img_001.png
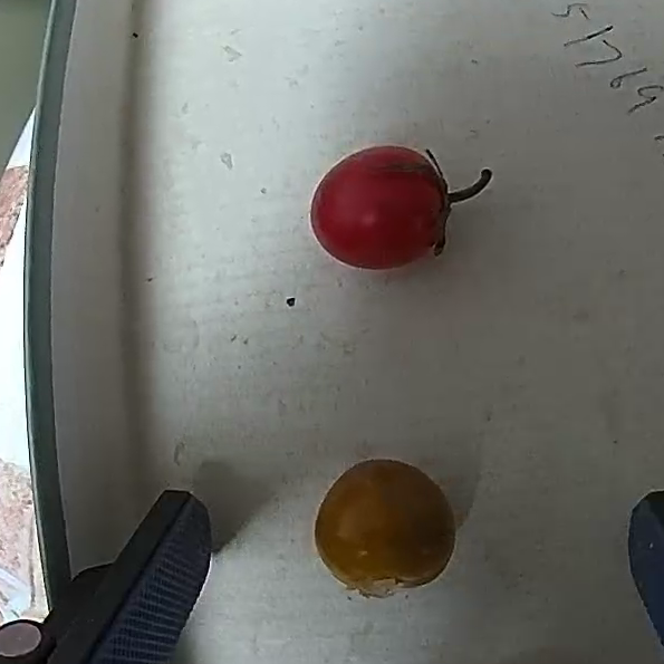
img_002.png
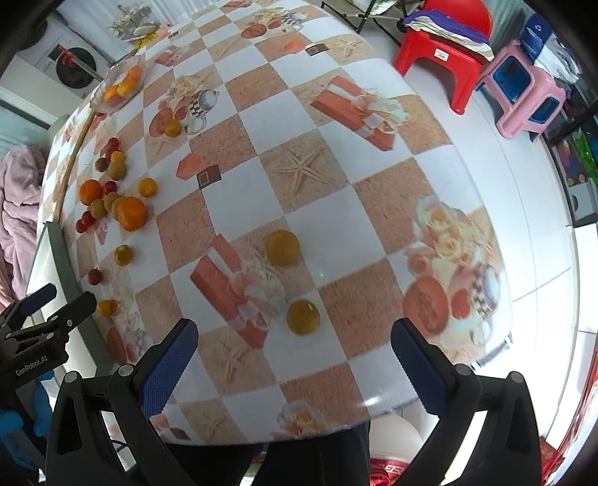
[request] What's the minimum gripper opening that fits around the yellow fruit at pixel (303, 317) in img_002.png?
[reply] 25 mm
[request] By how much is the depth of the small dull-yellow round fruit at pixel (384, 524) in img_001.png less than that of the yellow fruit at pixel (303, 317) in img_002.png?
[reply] 61 mm
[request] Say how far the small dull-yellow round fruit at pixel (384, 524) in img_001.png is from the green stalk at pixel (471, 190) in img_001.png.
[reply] 66 mm
